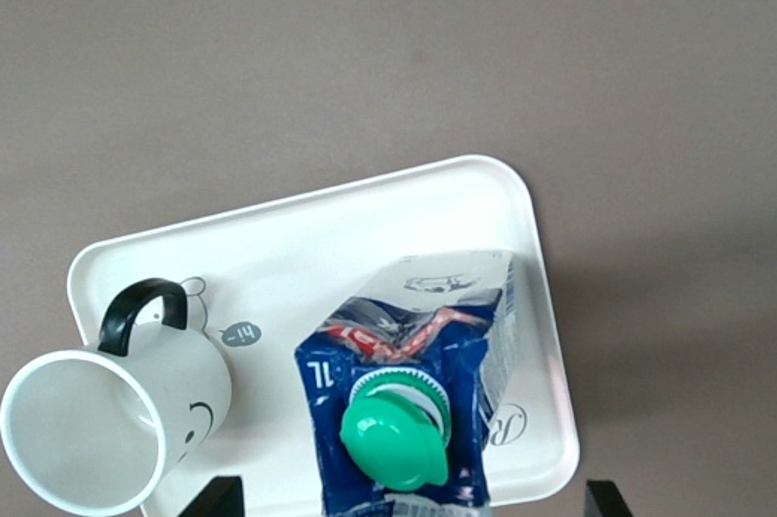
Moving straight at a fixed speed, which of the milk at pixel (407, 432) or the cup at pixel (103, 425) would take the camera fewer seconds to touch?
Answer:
The milk.
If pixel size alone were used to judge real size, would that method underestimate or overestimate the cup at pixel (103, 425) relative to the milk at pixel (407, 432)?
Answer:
Underestimate.
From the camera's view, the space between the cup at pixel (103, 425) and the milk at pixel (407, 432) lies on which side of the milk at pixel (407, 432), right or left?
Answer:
Left.
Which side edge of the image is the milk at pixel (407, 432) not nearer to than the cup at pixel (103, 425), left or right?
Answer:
Left.
